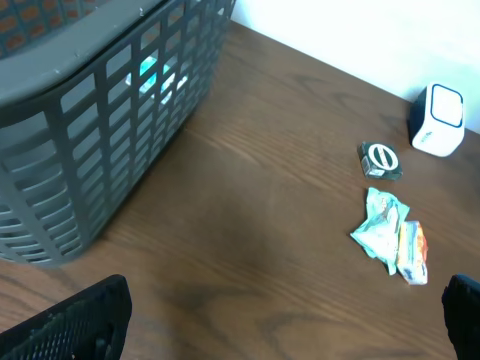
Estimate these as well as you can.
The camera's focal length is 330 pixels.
TCP to the grey basket seen at column 78, row 106, side/vertical/depth components, in metres? Use a full sentence.
Relative to the jaws and in their own frame, the grey basket seen at column 78, row 106 is 0.11 metres to the left, 0.03 metres up and 0.11 metres forward.

How far apart are the jaw tips and the crinkled turquoise plastic packet, in metres? Reply in plain English.
Distance from the fingertips to the crinkled turquoise plastic packet: 0.37 metres.

